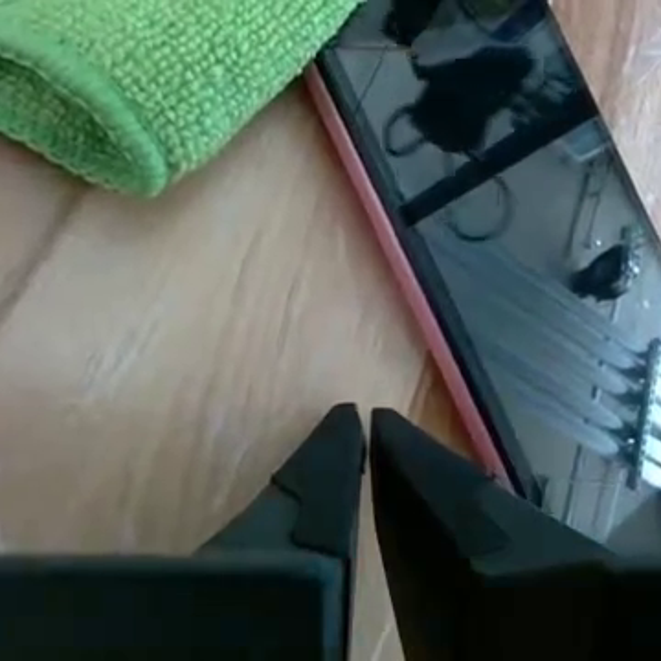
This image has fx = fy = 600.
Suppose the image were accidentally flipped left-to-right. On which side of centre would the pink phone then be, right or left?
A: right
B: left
B: left

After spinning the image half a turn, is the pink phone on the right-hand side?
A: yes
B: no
B: no

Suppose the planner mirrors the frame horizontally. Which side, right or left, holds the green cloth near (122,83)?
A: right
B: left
A: right

